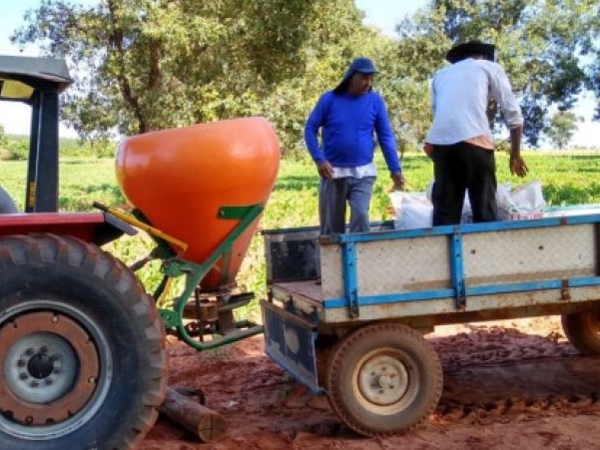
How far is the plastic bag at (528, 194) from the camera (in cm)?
562.5
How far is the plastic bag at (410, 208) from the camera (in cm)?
595.7
